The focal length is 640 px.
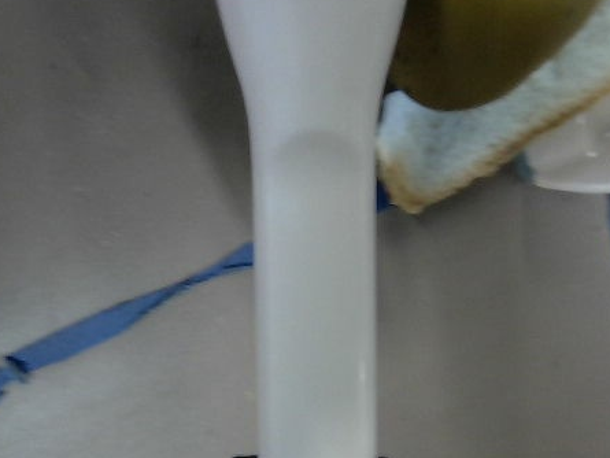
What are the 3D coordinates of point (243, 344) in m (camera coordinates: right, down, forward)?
(-0.023, 0.043, 0.234)

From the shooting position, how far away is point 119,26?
17.8 centimetres

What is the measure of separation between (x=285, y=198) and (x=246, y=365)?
0.127m

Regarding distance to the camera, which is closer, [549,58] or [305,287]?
[305,287]

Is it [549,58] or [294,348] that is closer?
[294,348]

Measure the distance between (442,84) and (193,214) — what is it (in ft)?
0.286

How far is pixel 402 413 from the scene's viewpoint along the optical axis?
281mm

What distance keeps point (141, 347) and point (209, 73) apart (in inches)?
3.69

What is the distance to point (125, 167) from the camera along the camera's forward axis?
7.55 inches

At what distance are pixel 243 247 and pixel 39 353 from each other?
7.5 centimetres

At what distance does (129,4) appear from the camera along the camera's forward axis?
6.98 inches

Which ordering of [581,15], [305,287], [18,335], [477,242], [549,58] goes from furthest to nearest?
[477,242]
[18,335]
[549,58]
[581,15]
[305,287]

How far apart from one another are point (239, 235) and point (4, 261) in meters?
0.075

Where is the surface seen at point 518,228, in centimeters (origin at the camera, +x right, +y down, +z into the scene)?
(9.2, 0.0, 28.0)

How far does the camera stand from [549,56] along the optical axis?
0.539 ft

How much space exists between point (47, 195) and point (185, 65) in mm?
56

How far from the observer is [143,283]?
206 mm

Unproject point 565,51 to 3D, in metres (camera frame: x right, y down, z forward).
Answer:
(0.078, -0.053, 0.199)

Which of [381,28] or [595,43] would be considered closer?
[381,28]

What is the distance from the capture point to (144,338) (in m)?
0.213

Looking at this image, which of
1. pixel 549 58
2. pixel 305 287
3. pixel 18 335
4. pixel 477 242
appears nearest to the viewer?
pixel 305 287

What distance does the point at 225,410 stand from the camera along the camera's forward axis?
9.44 inches

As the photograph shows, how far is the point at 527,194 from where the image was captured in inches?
10.85
